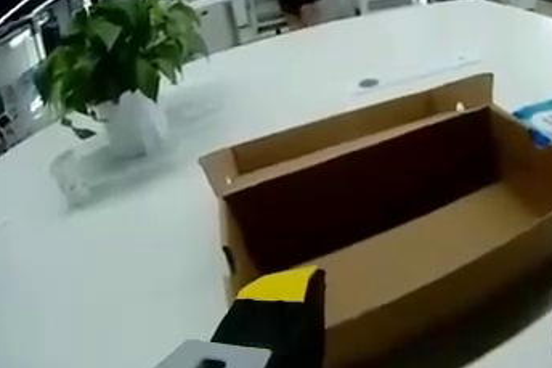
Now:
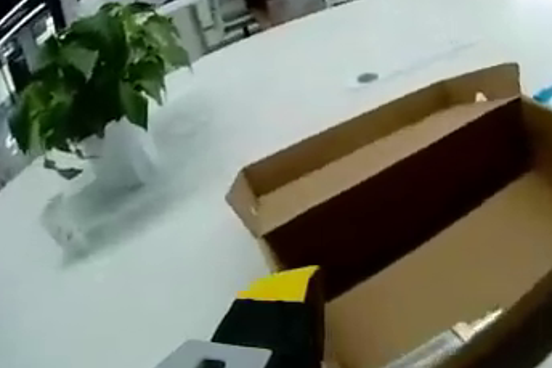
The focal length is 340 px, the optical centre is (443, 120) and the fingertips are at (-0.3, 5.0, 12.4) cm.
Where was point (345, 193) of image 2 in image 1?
[305, 170]
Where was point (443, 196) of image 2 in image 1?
[403, 192]
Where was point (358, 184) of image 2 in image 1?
[318, 163]
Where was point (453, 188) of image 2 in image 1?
[414, 185]
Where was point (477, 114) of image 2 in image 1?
[443, 118]
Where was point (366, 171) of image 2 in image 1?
[330, 154]
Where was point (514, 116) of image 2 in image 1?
[483, 125]
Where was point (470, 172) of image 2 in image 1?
[433, 173]
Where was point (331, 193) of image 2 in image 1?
[293, 169]
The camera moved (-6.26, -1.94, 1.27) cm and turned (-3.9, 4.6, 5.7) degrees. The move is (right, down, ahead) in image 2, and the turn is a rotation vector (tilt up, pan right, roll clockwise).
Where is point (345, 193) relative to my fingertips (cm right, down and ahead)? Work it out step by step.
Same point in image 1: (305, 170)
Lens distortion: too large to triangulate
Estimated depth ≈ 25.9 cm
Right of the camera ≈ -7.8 cm
Down from the camera ≈ 5.8 cm
From the fingertips = (right, down, depth) - fingertips = (-7.8, 5.8, 25.9) - (-0.3, 5.0, 12.4) = (-7.5, 0.8, 13.5) cm
Would closing now pinch that exact spot? no
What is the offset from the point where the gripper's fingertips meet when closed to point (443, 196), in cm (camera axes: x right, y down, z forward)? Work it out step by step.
Same point in image 1: (403, 192)
Lens distortion: small
Corrected for the turn = (403, 192) rotated by (3.9, -4.6, -5.7) degrees = (382, 174)
Disparity in x = 382 - 443 = -61 px
Pixels from centre = 382 - 443 = -61 px
Depth = (focal length × move right - pixels from centre × move ahead) / disparity = (340 × (-6.26) - (-61) × 1.27) / (-61) = (-2128.4 - (-77.47)) / (-61) = -2050.93 / (-61) = 33.6 cm
Right of the camera ≈ 0.0 cm
Down from the camera ≈ 7.7 cm
From the fingertips = (right, down, depth) - fingertips = (0.0, 7.7, 33.6) - (-0.3, 5.0, 12.4) = (0.3, 2.7, 21.2) cm
Would closing now pinch that exact spot? no
